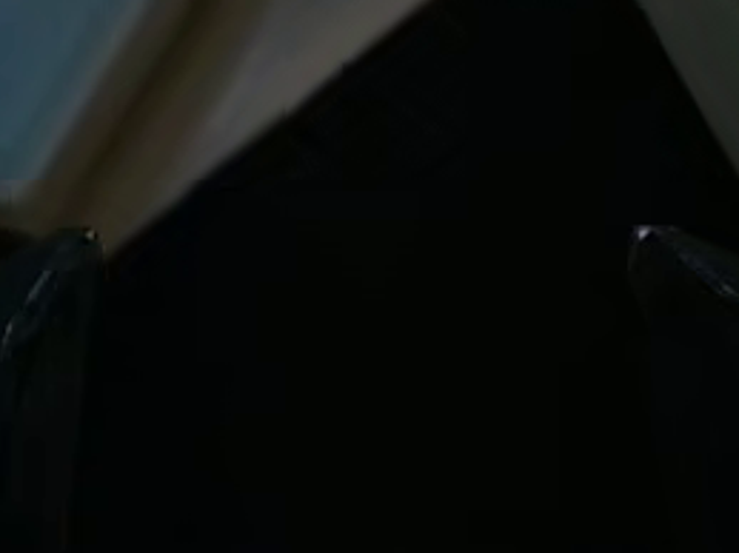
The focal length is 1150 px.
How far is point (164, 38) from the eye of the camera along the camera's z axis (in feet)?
2.122

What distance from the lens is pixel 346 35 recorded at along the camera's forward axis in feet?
2.188

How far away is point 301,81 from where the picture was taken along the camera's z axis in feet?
2.189

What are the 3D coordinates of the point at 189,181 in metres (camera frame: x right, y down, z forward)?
(-0.106, -0.057, 0.670)

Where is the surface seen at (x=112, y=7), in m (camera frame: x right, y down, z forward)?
(-0.137, -0.144, 0.594)

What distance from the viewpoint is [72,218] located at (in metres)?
0.669

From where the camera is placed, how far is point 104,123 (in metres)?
0.643

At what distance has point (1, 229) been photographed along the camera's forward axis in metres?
0.595

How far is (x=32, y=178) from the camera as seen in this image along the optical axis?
0.597 metres

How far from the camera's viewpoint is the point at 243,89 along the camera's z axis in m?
0.671

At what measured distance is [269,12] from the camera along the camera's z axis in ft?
2.211
